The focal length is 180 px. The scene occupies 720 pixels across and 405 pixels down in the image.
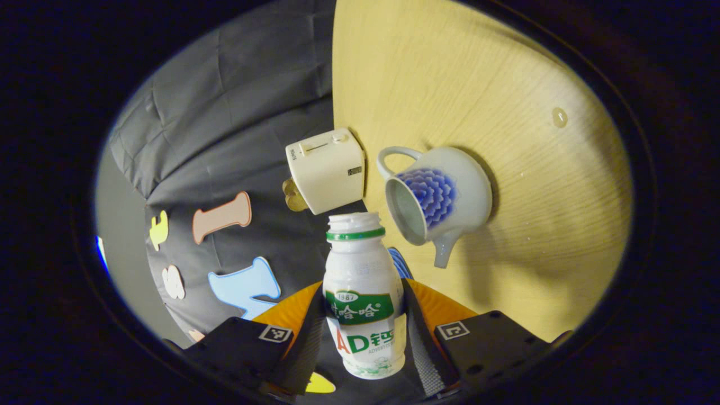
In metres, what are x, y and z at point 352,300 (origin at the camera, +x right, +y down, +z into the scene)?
(-0.005, 0.065, 0.094)

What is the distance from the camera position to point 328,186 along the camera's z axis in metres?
0.37

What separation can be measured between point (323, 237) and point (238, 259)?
30.7 cm

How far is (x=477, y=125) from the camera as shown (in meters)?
0.10

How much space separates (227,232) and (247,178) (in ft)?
0.73

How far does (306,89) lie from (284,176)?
14.45 inches

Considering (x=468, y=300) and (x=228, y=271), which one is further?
(x=228, y=271)

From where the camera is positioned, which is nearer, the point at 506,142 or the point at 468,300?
the point at 506,142

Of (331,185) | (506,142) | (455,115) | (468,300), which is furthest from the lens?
(331,185)

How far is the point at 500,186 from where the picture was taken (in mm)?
102

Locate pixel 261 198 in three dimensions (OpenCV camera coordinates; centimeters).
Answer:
(-33.4, -2.7, 53.6)

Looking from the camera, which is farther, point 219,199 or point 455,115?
point 219,199

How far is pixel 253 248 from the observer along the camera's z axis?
48.6cm

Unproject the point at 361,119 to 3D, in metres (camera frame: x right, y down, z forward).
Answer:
(0.002, -0.183, 0.303)

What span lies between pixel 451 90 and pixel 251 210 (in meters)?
0.62

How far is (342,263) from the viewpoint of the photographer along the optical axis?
10.3cm

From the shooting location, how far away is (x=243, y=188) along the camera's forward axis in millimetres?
535

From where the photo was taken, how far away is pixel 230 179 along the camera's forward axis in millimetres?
533

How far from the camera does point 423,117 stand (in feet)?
0.49

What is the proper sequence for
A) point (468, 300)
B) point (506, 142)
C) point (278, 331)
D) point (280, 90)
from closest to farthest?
point (278, 331), point (506, 142), point (468, 300), point (280, 90)

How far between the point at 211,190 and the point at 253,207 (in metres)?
0.25

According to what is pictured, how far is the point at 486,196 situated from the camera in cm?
10.0

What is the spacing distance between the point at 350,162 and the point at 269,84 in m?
0.52
